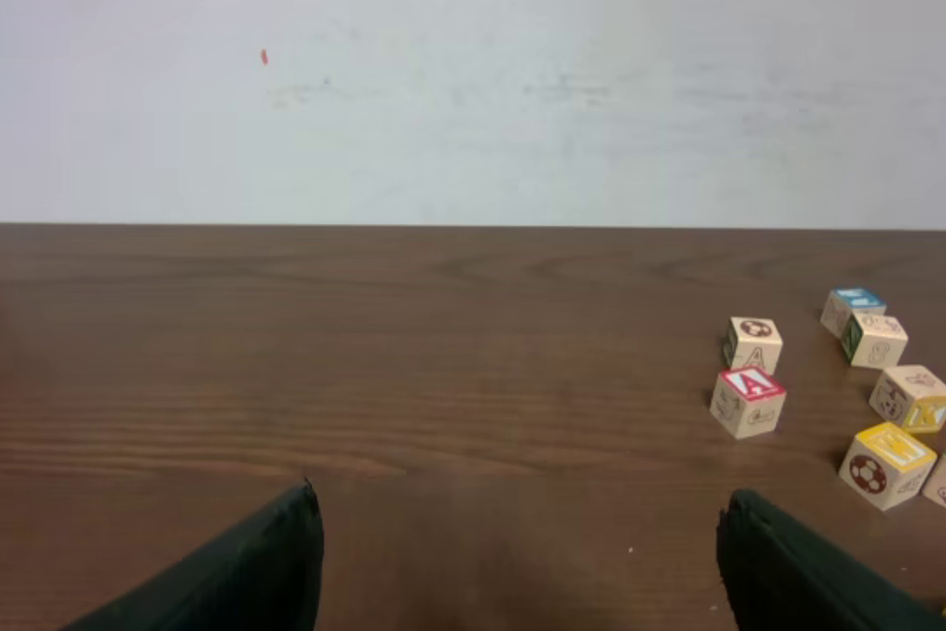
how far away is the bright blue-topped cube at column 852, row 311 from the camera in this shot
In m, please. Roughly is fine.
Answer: About 0.42 m.
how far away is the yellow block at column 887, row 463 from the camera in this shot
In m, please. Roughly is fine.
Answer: About 0.29 m.
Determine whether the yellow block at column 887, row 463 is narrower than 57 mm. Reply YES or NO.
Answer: YES.
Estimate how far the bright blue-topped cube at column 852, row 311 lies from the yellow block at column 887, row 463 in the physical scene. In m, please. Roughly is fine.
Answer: About 0.16 m.
